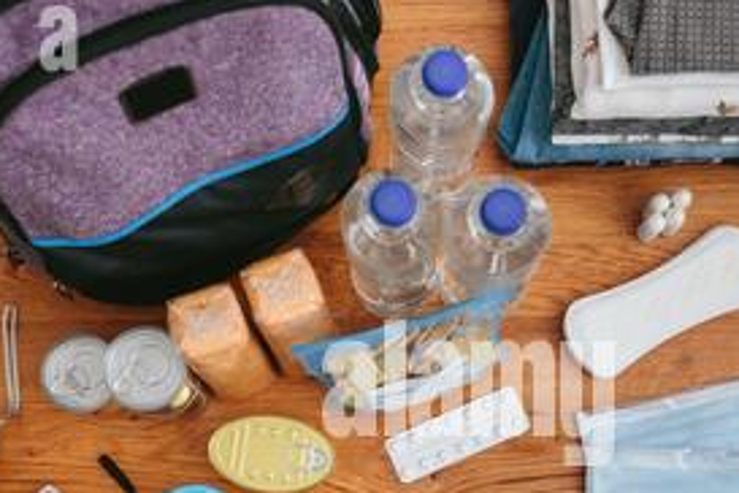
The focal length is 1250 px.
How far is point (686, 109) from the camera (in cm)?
102.4
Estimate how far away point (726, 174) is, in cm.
110.3
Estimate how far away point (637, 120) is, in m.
1.034
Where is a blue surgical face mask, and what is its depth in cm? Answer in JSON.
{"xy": [694, 483], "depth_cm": 106.4}
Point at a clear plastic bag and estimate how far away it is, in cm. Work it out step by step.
Pixel: (410, 356)
Edges: (318, 380), (499, 331)
Size in pixels = sqrt((499 - 318)^2 + (380 - 331)^2) = 188 px
True size ≈ 15.0 cm
Depth = focal length * true size / size in pixels = 1250 * 15.0 / 188 = 99.7 cm
